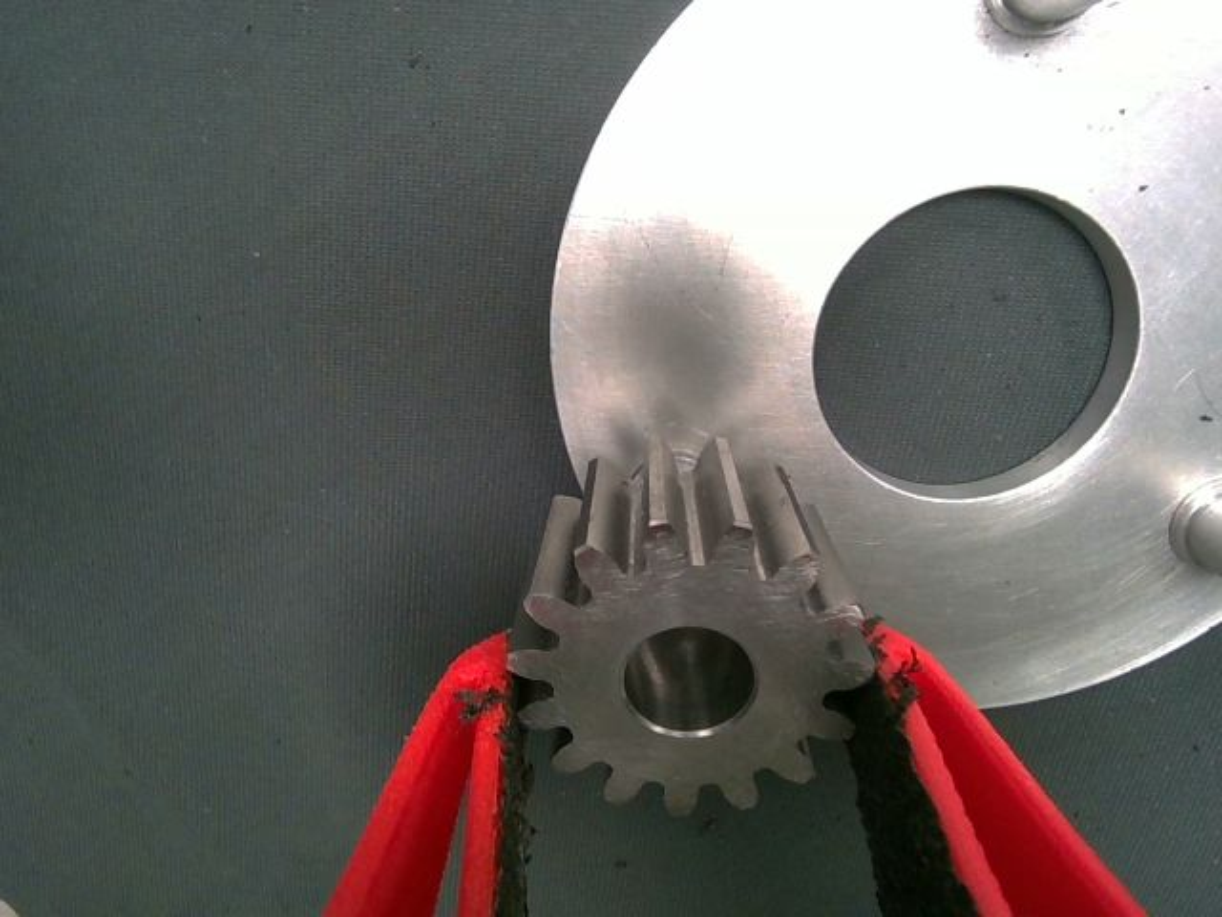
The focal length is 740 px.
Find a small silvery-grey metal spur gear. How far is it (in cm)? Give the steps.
Position in the image: (694, 644)
Opposite edges: (588, 476), (755, 785)
Size in pixels = √((755 − 588)² + (785 − 476)²) = 351 px
Physical size ≈ 4.4 cm
Distance from the camera = focal length × physical size ÷ size in pixels = 740 × 4.4 ÷ 351 = 9.3 cm
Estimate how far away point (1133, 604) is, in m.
0.13
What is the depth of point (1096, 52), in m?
0.10
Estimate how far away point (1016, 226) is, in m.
0.12
